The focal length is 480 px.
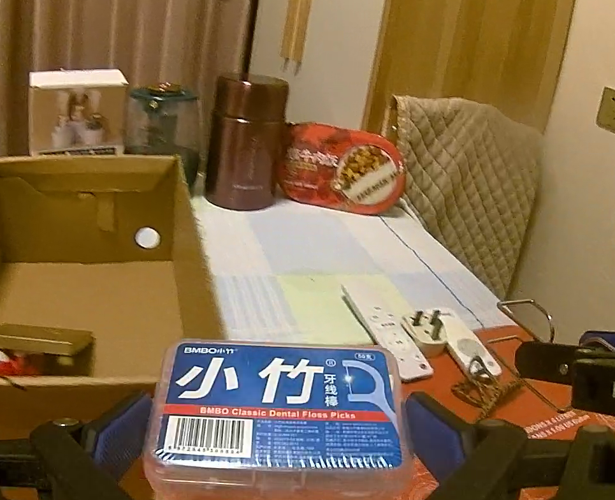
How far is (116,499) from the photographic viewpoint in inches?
2.53

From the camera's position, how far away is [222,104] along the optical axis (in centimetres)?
65.6

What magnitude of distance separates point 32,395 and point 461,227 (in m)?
0.910

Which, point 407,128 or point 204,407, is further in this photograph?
point 407,128

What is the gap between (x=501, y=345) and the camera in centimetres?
51.1

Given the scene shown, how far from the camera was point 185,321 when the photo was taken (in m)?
0.418

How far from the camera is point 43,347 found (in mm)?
309

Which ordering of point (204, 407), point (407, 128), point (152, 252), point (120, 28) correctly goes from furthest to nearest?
point (120, 28), point (407, 128), point (152, 252), point (204, 407)

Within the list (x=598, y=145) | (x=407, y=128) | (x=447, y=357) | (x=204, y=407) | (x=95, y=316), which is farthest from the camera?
(x=598, y=145)

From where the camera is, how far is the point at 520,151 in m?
0.952

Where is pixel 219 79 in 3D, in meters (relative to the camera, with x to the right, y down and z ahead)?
(-0.123, -0.246, 0.646)

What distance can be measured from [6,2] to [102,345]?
1.285 metres

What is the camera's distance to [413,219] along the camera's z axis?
799 mm

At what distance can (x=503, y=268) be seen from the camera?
1.054 metres

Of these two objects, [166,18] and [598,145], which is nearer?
[598,145]

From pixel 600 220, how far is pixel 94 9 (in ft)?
4.996

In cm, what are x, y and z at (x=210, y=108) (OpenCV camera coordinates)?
(-32.6, -48.7, 156.1)

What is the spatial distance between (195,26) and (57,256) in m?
1.204

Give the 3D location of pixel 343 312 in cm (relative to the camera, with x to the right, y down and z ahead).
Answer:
(3.9, 6.8, 51.4)

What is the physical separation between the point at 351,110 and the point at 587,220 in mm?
587

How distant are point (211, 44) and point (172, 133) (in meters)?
1.016

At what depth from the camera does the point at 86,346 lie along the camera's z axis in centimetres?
38.7

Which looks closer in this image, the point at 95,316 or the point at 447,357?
the point at 95,316
